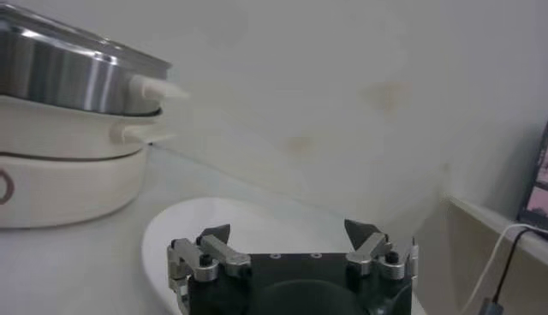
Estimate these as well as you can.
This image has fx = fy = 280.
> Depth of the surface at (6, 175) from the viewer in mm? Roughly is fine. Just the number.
275
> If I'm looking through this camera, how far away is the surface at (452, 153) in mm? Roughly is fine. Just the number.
696
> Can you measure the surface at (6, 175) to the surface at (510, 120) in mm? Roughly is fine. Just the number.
930
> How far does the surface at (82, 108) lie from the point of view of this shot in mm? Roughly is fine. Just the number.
293
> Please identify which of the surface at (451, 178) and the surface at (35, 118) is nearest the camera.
surface at (35, 118)
